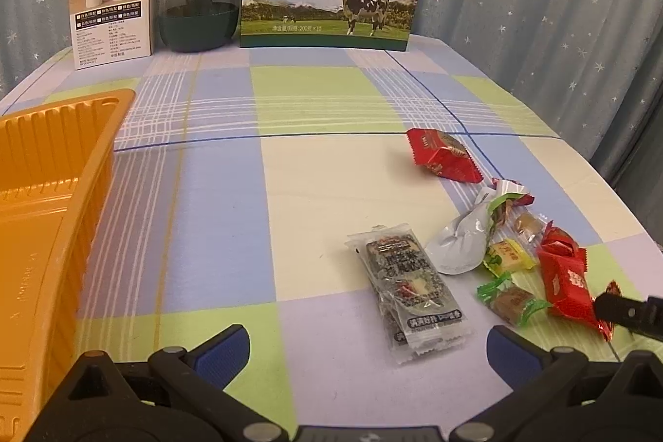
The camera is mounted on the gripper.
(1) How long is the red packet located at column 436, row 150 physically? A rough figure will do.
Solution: Roughly 7cm.
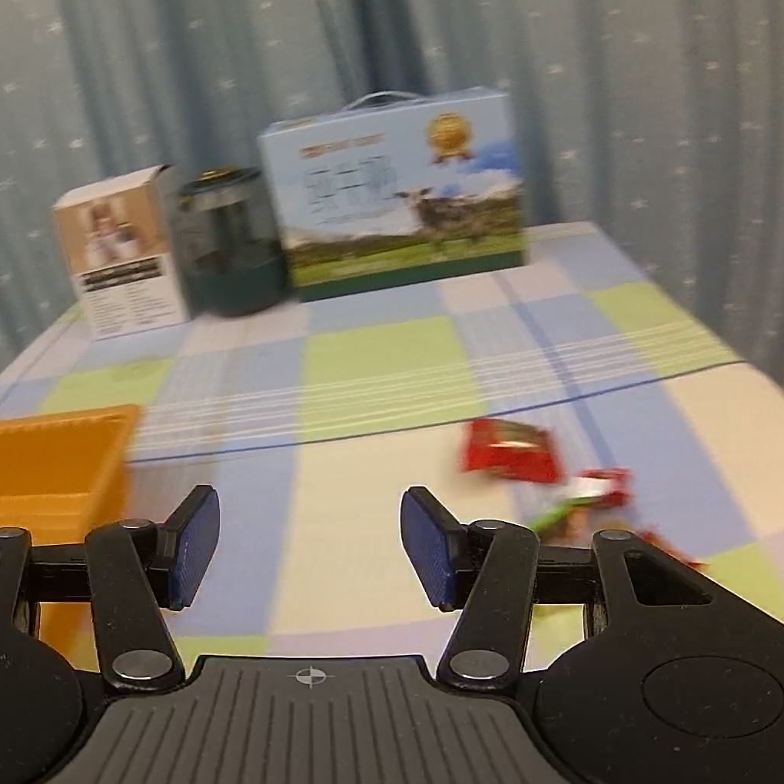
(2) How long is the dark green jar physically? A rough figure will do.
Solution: Roughly 17cm.
